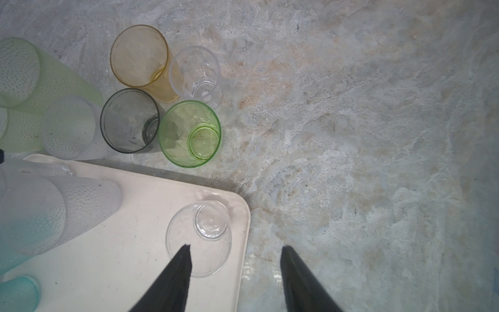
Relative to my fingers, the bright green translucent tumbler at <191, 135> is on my left.
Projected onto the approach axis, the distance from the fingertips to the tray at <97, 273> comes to 10.8 centimetres.
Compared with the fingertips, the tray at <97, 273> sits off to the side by 21.6 centimetres to the left.
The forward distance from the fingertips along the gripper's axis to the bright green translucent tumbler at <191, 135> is 20.2 centimetres.
